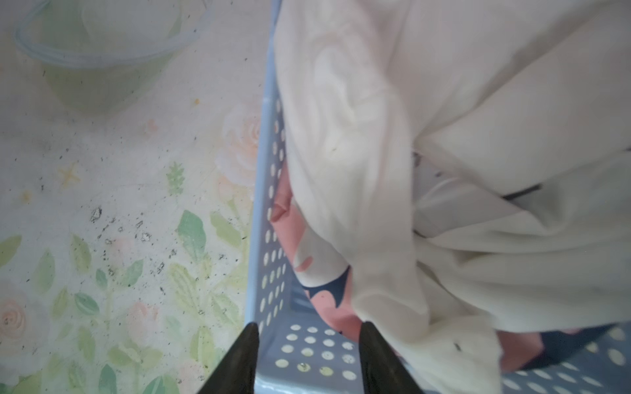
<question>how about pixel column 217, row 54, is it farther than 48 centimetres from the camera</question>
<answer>Nope.</answer>
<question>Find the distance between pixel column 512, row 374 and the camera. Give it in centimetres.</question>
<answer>14.6 centimetres.</answer>
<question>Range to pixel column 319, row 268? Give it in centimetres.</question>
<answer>14.9 centimetres.</answer>
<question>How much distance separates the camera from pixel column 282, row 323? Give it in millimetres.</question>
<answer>192 millimetres.</answer>
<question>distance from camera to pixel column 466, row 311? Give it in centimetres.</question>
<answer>14.8 centimetres.</answer>
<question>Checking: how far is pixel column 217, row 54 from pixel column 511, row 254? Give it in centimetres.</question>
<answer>31.9 centimetres.</answer>
